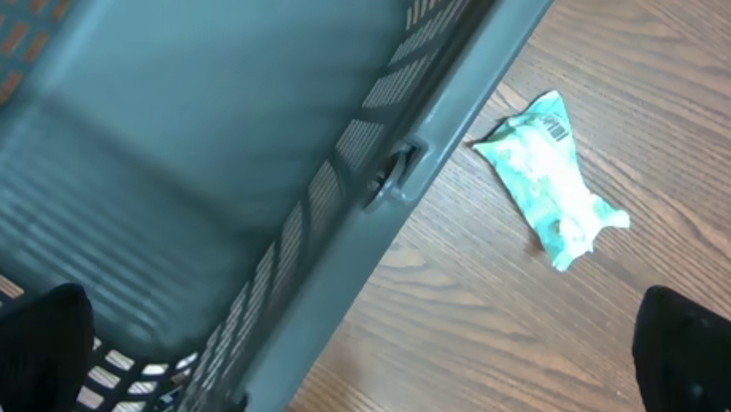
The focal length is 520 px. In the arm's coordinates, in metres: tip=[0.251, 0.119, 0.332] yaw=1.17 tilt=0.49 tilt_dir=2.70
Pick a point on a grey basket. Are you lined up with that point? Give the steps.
Grey basket: pixel (243, 11)
Where the gripper would land: (347, 245)
Error right in the image ≈ -0.083 m
Error up in the image ≈ 0.141 m
Image right, in the arm's axes = (cos(yaw), sin(yaw)) = (cos(1.17), sin(1.17)) = (0.390, 0.921)
Image up, in the arm's axes = (-sin(yaw), cos(yaw)) = (-0.921, 0.390)
Move = error right × image right + error up × image up = -0.083 × (0.390, 0.921) + 0.141 × (-0.921, 0.390) = (-0.162, -0.021) m
Goal = tip + move = (0.251, 0.119) + (-0.162, -0.021) = (0.089, 0.098) m
Length of the move = √((-0.162)² + (-0.021)²) = 0.163 m
Lined up (within 0.02 m)? 0.163 ≥ 0.02, so no
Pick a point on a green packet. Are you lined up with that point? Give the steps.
Green packet: pixel (529, 148)
Where the gripper would land: (347, 245)
Error right in the image ≈ 0.158 m
Error up in the image ≈ 0.033 m
Image right, in the arm's axes = (cos(yaw), sin(yaw)) = (cos(1.17), sin(1.17)) = (0.390, 0.921)
Image up, in the arm's axes = (-sin(yaw), cos(yaw)) = (-0.921, 0.390)
Move = error right × image right + error up × image up = 0.158 × (0.390, 0.921) + 0.033 × (-0.921, 0.390) = (0.031, 0.158) m
Goal = tip + move = (0.251, 0.119) + (0.031, 0.158) = (0.282, 0.277) m
Length of the move = √(0.031² + 0.158²) = 0.161 m
Lined up (within 0.02 m)? 0.161 ≥ 0.02, so no
